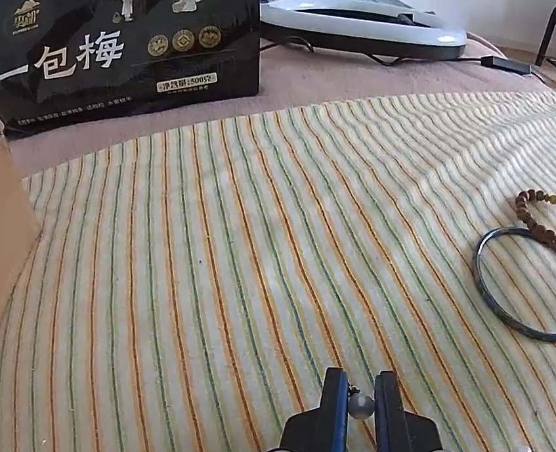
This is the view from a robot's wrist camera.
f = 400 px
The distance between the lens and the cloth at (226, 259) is 17.8 centimeters.
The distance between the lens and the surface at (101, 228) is 19.6 centimeters.
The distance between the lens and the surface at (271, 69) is 35.3 centimeters.
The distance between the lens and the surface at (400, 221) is 19.3 centimeters.
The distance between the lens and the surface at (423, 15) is 48.7 centimeters.
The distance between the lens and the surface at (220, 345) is 14.6 centimeters.
